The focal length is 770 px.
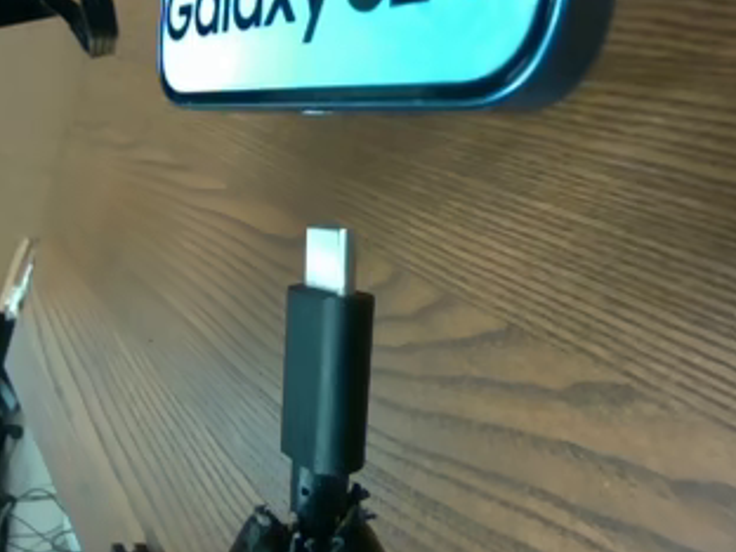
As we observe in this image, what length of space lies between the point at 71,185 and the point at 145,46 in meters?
0.155

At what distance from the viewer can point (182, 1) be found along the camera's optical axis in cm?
10.5

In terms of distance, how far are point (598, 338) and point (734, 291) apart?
1.58 inches

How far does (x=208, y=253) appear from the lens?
1.407ft

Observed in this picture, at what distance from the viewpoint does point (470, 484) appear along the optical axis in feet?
0.811

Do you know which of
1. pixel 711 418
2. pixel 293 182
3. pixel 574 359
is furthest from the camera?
pixel 293 182

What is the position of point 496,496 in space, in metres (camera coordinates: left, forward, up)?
(-0.039, 0.238, -0.068)

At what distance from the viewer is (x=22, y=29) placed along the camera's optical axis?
2.140ft

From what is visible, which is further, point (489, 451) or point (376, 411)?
point (376, 411)

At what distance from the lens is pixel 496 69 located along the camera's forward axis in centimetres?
6.3

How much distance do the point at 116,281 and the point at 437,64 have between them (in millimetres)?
506

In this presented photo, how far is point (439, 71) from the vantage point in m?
0.068

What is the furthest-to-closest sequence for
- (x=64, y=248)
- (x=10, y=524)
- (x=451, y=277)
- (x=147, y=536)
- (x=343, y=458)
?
(x=10, y=524) → (x=64, y=248) → (x=147, y=536) → (x=451, y=277) → (x=343, y=458)

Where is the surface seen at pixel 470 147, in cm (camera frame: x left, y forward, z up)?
(-3.7, 27.9, 4.6)

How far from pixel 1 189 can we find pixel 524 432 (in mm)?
600

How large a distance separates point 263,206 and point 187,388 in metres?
0.111

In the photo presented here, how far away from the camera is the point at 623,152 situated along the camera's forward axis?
0.227 meters

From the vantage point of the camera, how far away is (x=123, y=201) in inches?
21.88

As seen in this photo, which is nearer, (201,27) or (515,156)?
(201,27)

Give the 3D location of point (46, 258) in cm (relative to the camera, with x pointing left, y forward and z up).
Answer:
(30.0, 69.6, 1.7)

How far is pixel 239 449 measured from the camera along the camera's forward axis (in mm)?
362

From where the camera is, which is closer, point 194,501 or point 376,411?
point 376,411

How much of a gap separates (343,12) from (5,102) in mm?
675
